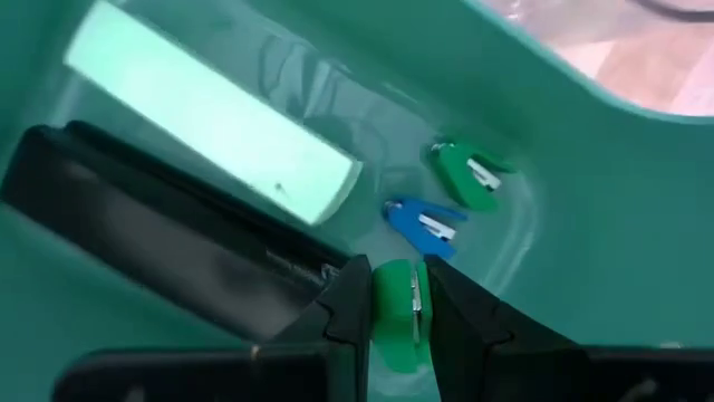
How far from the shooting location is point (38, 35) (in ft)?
0.47

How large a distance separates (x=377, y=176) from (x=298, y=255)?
6.1 centimetres

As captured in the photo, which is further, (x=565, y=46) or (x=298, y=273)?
(x=565, y=46)

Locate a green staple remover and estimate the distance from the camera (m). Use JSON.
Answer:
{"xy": [470, 176], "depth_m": 0.171}

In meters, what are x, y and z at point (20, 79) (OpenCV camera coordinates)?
(-0.140, -0.051, 0.147)

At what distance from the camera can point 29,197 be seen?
128 mm

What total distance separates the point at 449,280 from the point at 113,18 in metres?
0.14

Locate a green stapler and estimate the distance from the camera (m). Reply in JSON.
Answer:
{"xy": [396, 313], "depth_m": 0.084}

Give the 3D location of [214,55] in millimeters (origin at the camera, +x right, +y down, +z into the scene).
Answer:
(-66, -68, 164)

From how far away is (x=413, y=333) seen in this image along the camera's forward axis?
86 mm

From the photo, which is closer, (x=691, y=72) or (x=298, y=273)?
(x=298, y=273)

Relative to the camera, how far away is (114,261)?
0.13m

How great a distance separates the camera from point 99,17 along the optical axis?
0.422 ft

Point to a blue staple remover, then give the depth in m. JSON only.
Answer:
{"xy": [425, 221], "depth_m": 0.172}

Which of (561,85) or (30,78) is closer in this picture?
(561,85)

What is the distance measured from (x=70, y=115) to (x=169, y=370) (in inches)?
7.05

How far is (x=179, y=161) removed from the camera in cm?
16.8

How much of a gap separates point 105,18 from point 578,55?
0.21 m

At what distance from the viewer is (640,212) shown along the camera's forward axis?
0.13 m

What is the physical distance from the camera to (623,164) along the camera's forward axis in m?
0.13
